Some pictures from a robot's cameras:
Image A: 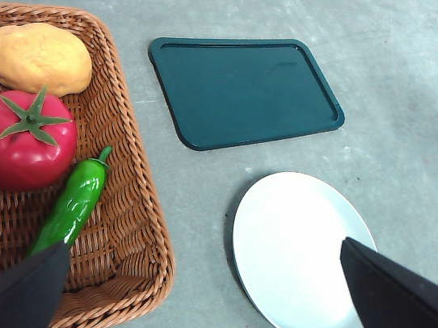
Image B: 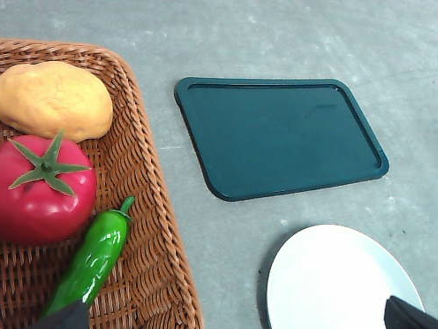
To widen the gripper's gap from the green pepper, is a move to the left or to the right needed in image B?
Right.

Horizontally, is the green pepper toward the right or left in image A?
Left.

